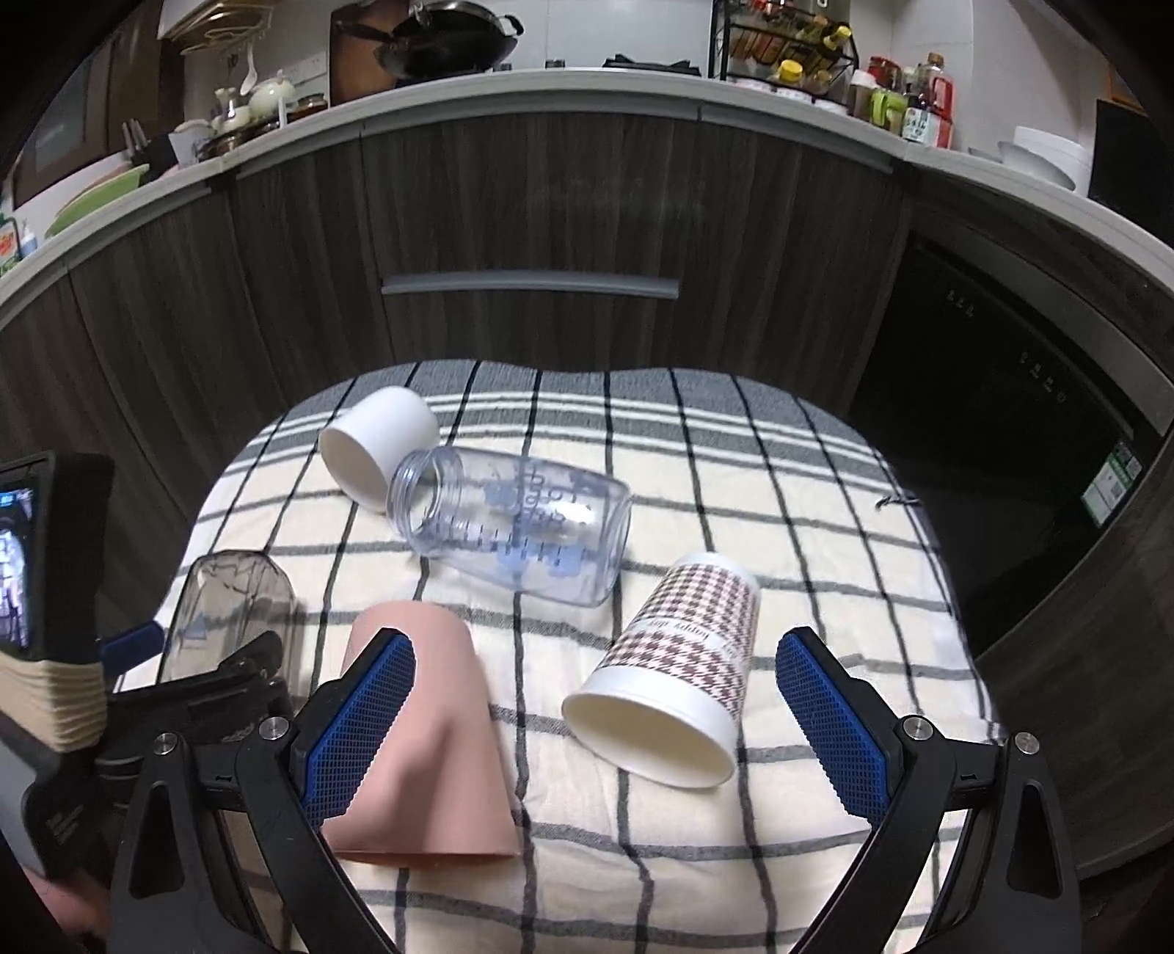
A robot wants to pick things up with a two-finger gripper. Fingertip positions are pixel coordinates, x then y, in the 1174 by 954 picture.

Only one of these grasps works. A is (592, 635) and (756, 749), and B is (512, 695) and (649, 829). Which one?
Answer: A

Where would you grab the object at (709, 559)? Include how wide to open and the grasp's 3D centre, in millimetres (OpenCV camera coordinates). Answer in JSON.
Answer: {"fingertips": [[604, 617], [765, 687]], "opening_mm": 78, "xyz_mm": [39, 64, 185]}

